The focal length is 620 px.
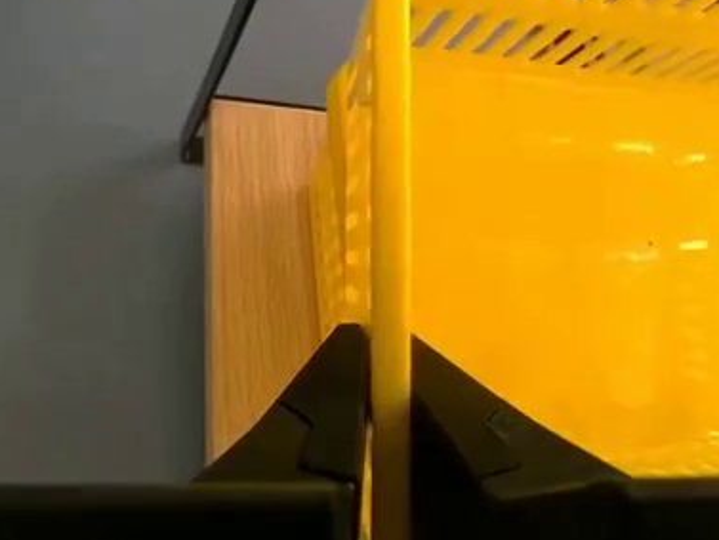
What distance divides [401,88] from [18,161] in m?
0.18

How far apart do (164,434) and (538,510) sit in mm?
190

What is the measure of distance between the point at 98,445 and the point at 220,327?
6.4cm

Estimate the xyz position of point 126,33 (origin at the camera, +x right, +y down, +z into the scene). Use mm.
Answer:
(-92, -93, 236)

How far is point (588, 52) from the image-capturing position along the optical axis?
0.19 metres

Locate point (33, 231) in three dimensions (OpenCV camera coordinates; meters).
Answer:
(-0.114, -0.013, 0.209)

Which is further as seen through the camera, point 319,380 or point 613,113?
point 613,113

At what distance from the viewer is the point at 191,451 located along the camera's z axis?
0.22 metres

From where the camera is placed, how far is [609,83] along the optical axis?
0.20 metres

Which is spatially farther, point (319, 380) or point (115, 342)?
point (115, 342)

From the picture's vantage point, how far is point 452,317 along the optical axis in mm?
187

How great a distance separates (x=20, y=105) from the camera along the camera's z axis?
0.21 meters

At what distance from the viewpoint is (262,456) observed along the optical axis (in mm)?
62

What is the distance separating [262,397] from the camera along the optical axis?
0.19m

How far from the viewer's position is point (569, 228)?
200mm

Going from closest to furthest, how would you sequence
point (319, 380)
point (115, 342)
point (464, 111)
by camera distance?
point (319, 380) < point (464, 111) < point (115, 342)

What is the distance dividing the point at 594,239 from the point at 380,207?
0.455 ft

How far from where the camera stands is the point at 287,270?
7.97 inches

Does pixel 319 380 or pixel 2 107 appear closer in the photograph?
pixel 319 380

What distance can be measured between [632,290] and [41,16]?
0.23 m

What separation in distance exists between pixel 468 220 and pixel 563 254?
1.38 inches

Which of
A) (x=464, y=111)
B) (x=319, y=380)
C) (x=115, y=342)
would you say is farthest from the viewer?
(x=115, y=342)

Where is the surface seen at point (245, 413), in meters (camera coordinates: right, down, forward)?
(-0.035, 0.044, 0.189)
